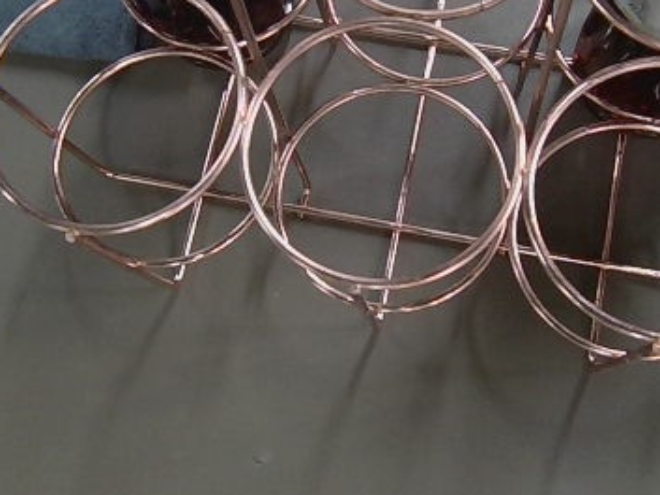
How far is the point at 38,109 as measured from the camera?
0.402 m

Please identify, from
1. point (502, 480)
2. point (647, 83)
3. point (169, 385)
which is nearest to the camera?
point (647, 83)

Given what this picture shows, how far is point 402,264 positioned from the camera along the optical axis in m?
0.368

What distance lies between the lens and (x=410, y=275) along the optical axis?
0.367 m

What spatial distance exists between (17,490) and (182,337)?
0.090 m

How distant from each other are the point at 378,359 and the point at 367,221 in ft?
0.192

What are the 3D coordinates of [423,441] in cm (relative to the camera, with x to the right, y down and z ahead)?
(3.8, 7.9, 35.3)

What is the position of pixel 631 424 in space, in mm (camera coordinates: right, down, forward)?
(121, 71, 345)

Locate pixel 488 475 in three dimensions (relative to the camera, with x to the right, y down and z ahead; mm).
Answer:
(64, 91, 348)

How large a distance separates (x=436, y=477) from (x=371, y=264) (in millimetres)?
91

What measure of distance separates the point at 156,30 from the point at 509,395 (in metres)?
0.204

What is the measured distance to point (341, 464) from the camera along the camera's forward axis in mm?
355

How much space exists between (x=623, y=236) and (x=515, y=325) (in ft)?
0.197

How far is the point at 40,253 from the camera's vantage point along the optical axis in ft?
1.271

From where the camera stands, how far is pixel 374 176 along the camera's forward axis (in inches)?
14.85

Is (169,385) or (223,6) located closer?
(223,6)

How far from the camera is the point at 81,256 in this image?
0.385 m

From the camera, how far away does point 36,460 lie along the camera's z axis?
0.369 meters

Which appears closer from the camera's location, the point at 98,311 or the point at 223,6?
the point at 223,6

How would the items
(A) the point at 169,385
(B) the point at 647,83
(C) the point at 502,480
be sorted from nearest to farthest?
1. (B) the point at 647,83
2. (C) the point at 502,480
3. (A) the point at 169,385

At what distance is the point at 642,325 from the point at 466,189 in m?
0.092

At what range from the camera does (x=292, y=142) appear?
0.323 meters
